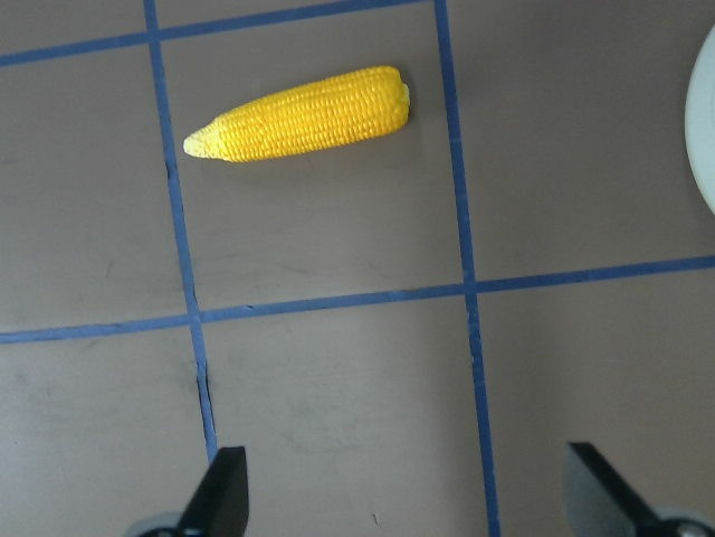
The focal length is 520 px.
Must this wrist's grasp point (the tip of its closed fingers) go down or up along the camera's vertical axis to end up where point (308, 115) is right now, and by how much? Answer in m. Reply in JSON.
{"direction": "up", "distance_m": 0.171}

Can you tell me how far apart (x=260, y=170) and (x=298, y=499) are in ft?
0.956

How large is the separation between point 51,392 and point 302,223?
277 mm

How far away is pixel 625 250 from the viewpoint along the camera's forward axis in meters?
0.420

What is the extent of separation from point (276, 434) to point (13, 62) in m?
0.394

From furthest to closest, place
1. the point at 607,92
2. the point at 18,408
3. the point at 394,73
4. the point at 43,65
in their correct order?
the point at 18,408 > the point at 43,65 > the point at 607,92 > the point at 394,73

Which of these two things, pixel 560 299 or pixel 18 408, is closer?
pixel 560 299

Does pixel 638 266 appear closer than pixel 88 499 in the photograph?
Yes

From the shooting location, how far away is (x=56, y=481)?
476 mm

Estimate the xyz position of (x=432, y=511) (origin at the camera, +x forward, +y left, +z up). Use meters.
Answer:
(0.454, -0.062, -0.214)

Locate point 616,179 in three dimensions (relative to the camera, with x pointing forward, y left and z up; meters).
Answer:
(0.416, -0.204, 0.071)

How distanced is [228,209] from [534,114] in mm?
264

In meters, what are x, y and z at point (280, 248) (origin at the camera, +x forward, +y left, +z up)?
(0.441, 0.070, 0.016)

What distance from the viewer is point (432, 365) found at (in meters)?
0.441

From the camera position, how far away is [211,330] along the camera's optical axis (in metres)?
0.452

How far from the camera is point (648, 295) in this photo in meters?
0.422

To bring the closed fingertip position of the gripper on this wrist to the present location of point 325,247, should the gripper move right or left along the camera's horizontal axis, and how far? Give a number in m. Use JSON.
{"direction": "left", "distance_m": 0.043}

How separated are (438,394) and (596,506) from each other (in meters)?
0.323

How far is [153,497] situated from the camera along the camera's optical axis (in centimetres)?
47.1

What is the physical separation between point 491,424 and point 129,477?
1.080ft

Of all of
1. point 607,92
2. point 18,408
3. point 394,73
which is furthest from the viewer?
point 18,408

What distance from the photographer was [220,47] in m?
0.429

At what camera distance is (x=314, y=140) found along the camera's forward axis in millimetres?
394

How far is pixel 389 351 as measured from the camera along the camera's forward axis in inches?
17.42

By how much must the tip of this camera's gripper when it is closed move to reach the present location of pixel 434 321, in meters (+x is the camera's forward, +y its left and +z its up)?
(0.277, -0.049, 0.013)

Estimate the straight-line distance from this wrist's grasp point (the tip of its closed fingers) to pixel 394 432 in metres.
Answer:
0.301

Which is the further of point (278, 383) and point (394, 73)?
point (278, 383)
